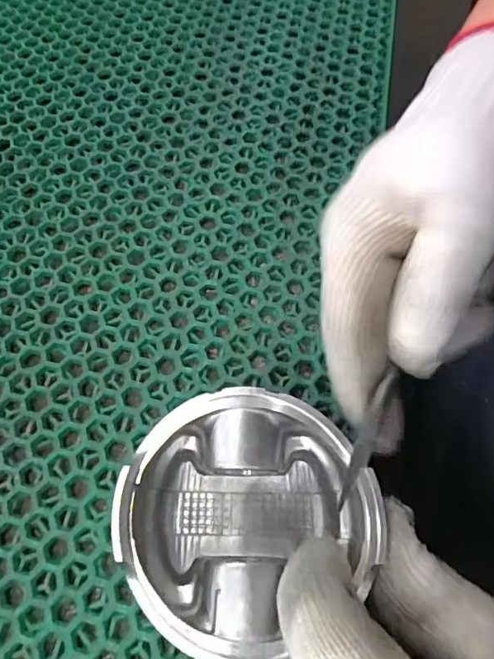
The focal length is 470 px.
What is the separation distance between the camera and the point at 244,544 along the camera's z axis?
0.180 metres

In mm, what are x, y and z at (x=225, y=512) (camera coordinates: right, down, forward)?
(-9, 70, 184)

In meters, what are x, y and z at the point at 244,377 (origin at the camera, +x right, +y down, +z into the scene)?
(-0.002, 0.021, 0.215)

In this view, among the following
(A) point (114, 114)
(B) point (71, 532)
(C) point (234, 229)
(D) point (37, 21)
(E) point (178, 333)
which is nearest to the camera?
(B) point (71, 532)

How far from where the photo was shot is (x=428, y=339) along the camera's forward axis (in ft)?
0.535

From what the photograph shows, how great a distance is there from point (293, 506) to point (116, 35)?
31.3 centimetres

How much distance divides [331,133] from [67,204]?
159mm

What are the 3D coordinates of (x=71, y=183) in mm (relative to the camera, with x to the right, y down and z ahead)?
(-101, -84, 258)

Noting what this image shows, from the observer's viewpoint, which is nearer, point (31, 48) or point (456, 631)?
point (456, 631)

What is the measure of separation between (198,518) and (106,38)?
12.11 inches

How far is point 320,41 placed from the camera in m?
0.307

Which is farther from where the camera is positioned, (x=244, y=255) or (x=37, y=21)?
(x=37, y=21)

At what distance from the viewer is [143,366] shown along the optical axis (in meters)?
0.217

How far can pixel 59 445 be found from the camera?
7.87 inches

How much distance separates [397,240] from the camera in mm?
167

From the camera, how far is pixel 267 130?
10.84 inches

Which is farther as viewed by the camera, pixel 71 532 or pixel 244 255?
pixel 244 255

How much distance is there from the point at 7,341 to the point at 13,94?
0.567ft

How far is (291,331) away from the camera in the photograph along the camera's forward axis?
0.230 m

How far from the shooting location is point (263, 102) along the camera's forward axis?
28.5 centimetres

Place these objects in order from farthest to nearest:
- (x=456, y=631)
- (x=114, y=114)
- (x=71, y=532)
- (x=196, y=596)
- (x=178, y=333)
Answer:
1. (x=114, y=114)
2. (x=178, y=333)
3. (x=71, y=532)
4. (x=196, y=596)
5. (x=456, y=631)

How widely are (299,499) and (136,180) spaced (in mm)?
185

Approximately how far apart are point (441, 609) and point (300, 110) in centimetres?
25.5
